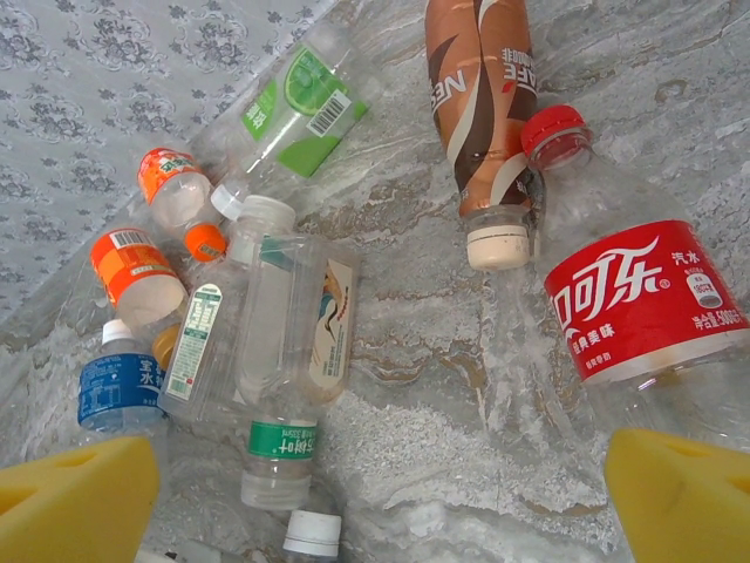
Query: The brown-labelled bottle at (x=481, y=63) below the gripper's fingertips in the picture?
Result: No.
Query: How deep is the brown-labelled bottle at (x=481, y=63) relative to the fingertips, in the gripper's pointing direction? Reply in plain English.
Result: 19.1 cm along the approach axis.
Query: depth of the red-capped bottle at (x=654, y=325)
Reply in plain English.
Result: It's roughly 15.9 cm from the lens.
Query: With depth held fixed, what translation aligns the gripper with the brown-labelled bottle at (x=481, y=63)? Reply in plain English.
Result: Just 5.4 cm right and 7.4 cm up.
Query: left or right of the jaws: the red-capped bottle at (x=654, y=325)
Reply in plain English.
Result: I'd say right.
